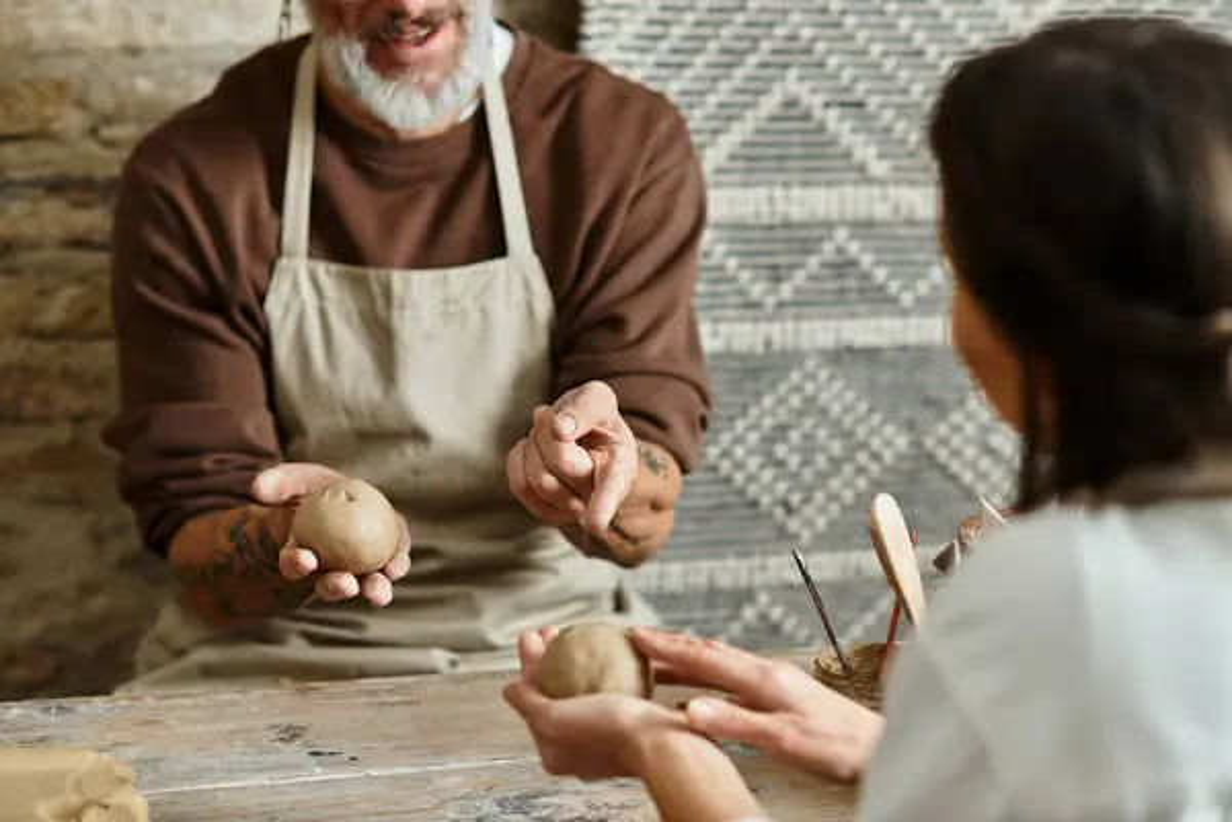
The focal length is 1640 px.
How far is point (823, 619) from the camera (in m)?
1.265
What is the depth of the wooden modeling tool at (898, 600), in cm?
124.9
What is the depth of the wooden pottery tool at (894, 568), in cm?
117.3
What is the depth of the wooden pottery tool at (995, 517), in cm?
118.4
